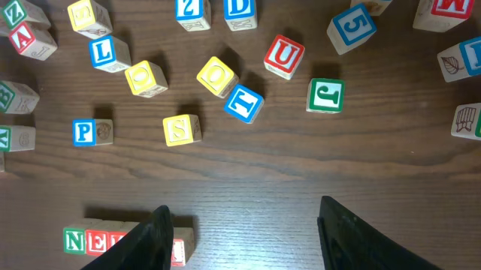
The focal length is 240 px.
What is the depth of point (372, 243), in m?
0.061
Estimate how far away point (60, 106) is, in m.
0.315
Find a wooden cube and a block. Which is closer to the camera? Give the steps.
Wooden cube: pixel (91, 22), depth ≈ 27.0 cm
Block: pixel (284, 55), depth ≈ 23.3 cm
Comparison: 23.3 < 27.0
Closer to the camera: block
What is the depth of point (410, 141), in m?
0.242
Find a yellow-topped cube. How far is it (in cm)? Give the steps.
Pixel: (218, 78)
Edges: (208, 89), (227, 66)
Size in the image = √((227 - 208)² + (89 - 66)²) = 30 px
Physical size ≈ 3.0 cm
Distance = focal length · physical size / size in the image = 240 · 3.0 / 30 = 24.0 cm
